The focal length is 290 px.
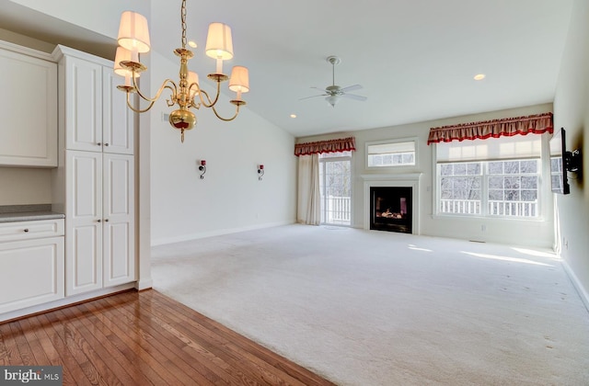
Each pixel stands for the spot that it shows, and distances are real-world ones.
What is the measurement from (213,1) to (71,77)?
210 centimetres

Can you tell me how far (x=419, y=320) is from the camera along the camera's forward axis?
8.11 feet

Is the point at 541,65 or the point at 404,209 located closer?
the point at 541,65

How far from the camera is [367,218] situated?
7.52 metres

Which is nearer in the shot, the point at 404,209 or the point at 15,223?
the point at 15,223

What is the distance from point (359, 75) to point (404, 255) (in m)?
3.17

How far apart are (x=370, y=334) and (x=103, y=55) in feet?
12.9

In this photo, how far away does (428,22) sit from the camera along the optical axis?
3572mm

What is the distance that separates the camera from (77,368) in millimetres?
1805

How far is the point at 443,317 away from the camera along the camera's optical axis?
2.52 metres

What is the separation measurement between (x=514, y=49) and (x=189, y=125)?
174 inches

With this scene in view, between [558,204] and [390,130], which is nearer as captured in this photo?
[558,204]

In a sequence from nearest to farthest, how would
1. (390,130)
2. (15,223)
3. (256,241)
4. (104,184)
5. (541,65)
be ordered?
(15,223)
(104,184)
(541,65)
(256,241)
(390,130)

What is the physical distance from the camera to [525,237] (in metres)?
5.43

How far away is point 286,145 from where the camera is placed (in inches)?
338

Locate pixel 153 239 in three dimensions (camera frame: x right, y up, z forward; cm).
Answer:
(-273, -90, 551)

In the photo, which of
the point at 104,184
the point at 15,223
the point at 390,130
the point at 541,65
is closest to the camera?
the point at 15,223

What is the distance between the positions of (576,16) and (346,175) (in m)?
5.49

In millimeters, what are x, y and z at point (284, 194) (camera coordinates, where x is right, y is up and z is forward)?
(-289, -41, 8547)

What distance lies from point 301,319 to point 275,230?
16.3ft

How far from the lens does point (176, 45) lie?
5.16 metres

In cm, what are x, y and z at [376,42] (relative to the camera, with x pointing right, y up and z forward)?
(118, 215, 408)

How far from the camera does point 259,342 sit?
83.9 inches
